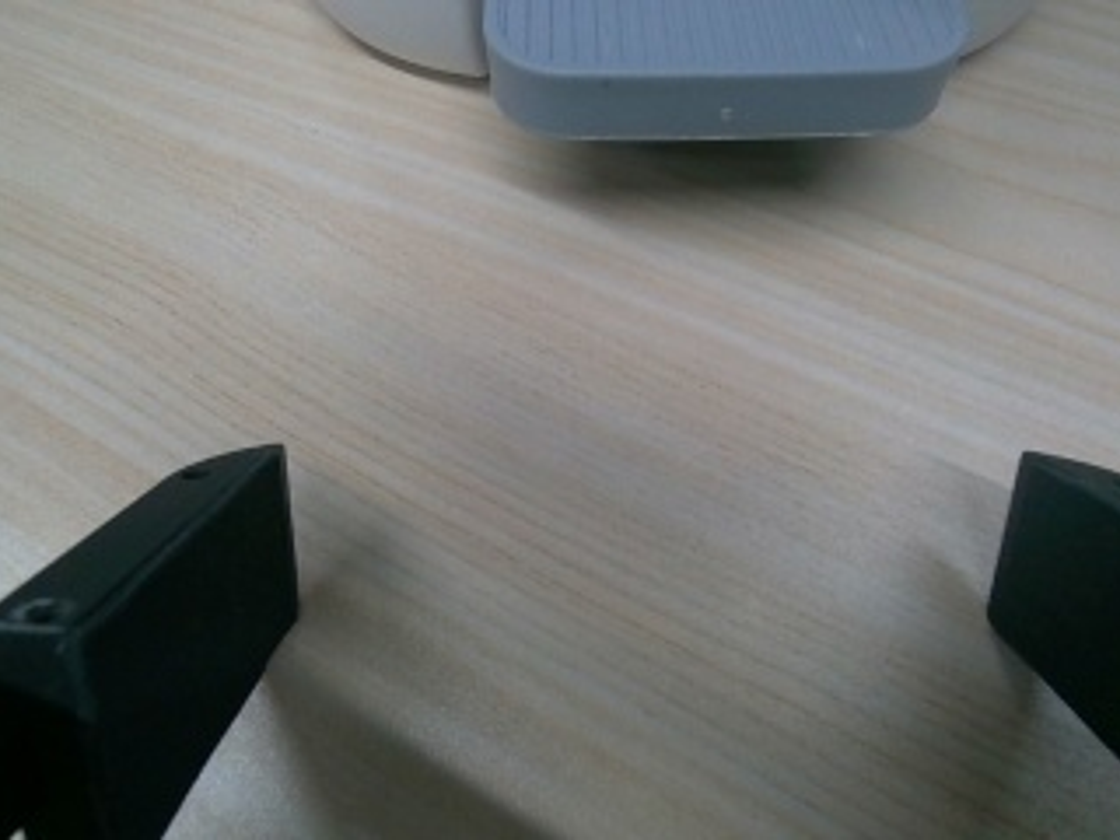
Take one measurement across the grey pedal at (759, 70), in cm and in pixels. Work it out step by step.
Physical size ≈ 6.1 cm
Opposite edges: (491, 70), (950, 70)
Size in the image = 950 - 491 = 459 px
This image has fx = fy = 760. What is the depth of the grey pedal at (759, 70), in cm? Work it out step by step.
Depth = focal length × physical size / size in the image = 760 × 6.1 / 459 = 10.1 cm
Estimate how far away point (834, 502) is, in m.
0.11
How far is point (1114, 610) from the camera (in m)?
0.07
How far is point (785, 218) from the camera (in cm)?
13.1
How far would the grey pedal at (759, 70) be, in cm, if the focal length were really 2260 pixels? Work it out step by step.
Depth = focal length × physical size / size in the image = 2260 × 6.1 / 459 = 30.0 cm
